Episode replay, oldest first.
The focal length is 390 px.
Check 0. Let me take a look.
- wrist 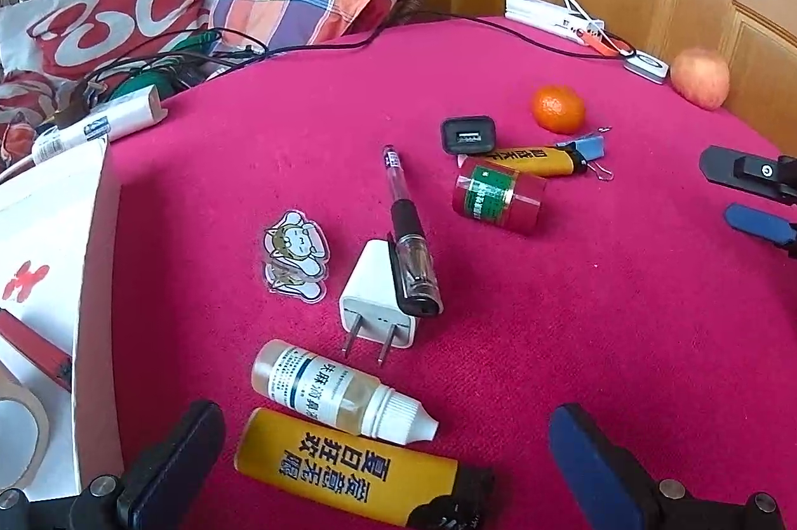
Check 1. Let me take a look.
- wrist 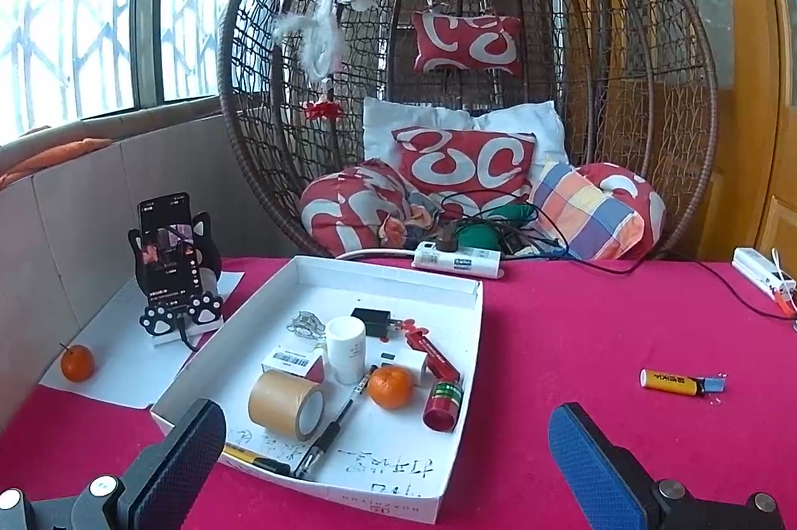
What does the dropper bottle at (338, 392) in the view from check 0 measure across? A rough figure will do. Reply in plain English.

About 19mm.

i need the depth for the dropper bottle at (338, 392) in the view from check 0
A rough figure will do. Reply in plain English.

It's roughly 112mm from the lens.

